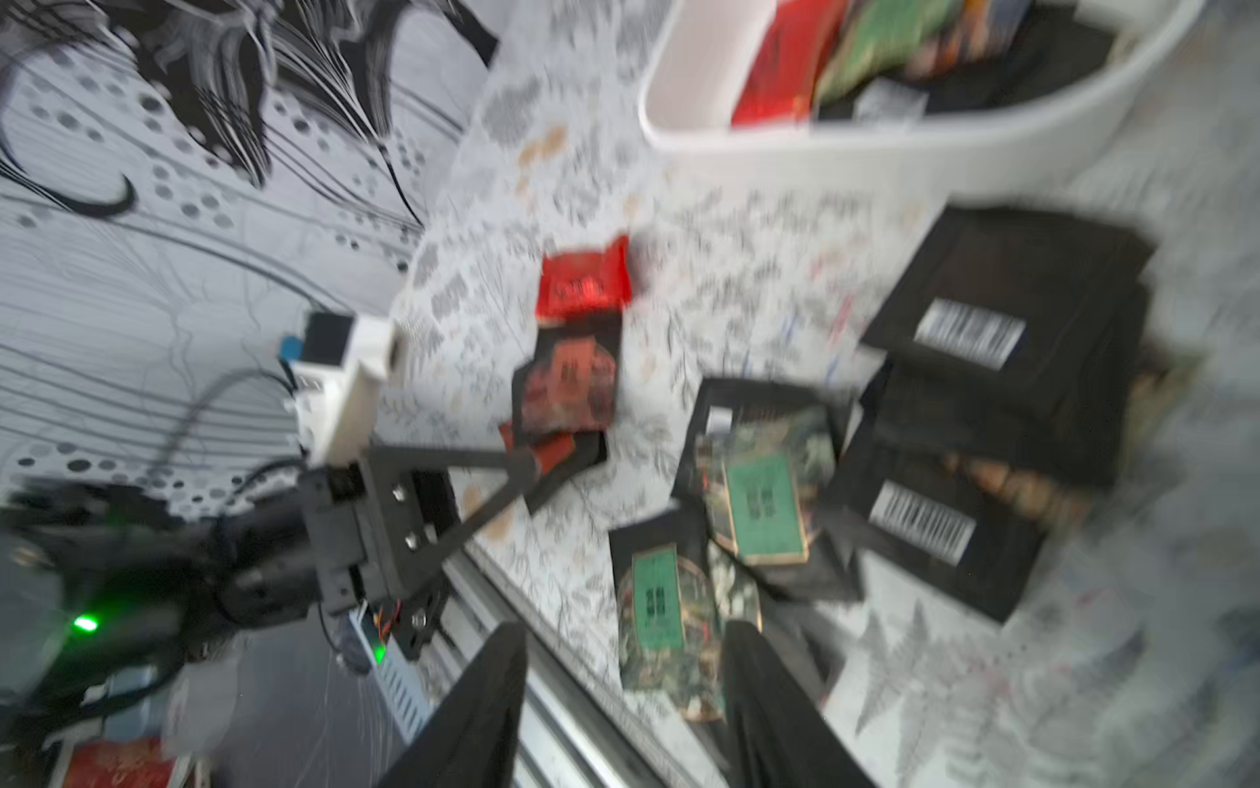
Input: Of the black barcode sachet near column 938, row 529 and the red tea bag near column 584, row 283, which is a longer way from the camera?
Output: the red tea bag
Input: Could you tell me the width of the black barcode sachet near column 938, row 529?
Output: 2.0cm
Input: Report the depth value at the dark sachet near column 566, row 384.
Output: 33.9cm
